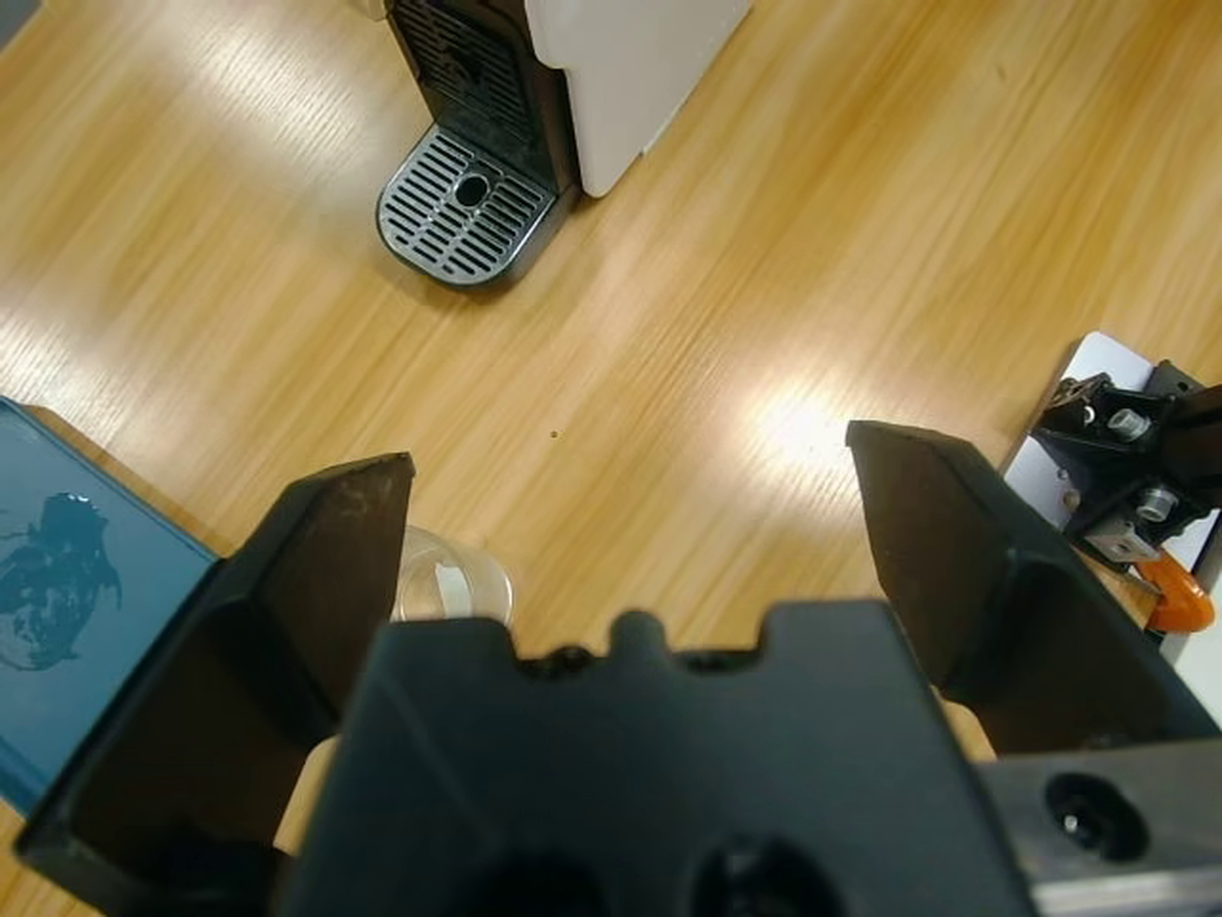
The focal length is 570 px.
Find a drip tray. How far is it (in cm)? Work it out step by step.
Location: (461, 214)
Edge pixels: (394, 176), (528, 257)
Size in the image = √((528 − 394)² + (257 − 176)²) = 157 px
Real size ≈ 8.7 cm
Depth = focal length × real size ÷ size in the image = 570 × 8.7 ÷ 157 = 31.6 cm
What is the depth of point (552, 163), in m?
0.287
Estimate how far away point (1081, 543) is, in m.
0.298
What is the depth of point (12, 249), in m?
0.336
